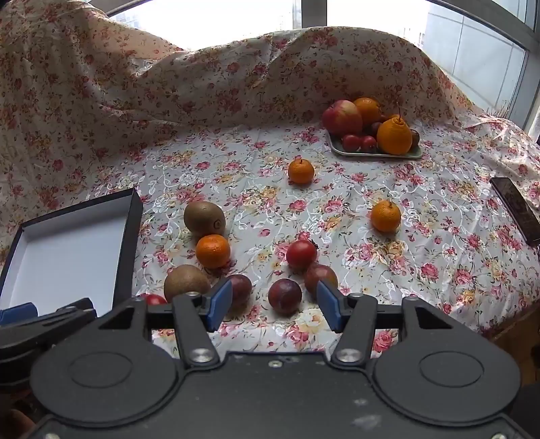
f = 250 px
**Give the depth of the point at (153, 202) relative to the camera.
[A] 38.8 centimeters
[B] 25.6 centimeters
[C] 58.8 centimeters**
A

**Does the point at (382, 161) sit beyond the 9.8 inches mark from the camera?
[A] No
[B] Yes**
B

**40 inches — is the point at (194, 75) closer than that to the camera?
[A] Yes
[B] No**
A

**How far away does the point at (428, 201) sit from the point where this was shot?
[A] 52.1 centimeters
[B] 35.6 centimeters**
B

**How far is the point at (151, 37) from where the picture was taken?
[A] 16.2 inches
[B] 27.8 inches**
A

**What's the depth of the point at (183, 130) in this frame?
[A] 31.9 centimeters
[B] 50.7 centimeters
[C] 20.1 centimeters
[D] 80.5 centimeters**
B

